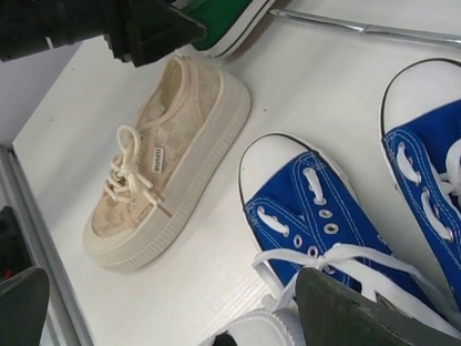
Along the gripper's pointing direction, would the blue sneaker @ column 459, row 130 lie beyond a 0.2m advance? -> No
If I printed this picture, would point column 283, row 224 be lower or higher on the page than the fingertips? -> In the picture, point column 283, row 224 appears higher than the fingertips.
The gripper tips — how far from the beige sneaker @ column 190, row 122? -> The gap is 29.8cm.
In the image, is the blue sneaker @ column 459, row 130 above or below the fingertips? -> The blue sneaker @ column 459, row 130 appears above the fingertips in the image.
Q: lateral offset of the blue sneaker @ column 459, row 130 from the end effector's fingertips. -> Probably 18.3cm to the right.
